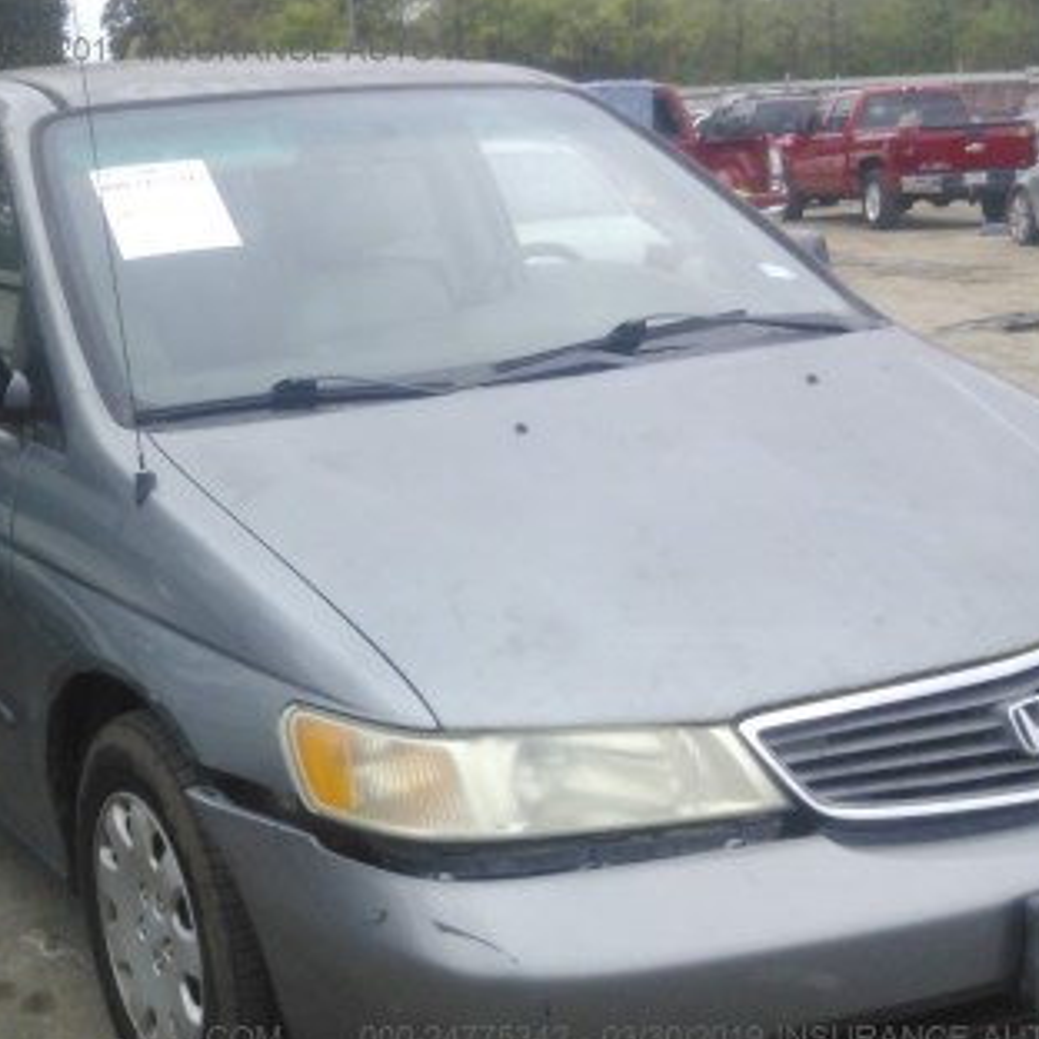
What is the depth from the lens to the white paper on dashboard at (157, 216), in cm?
346.3
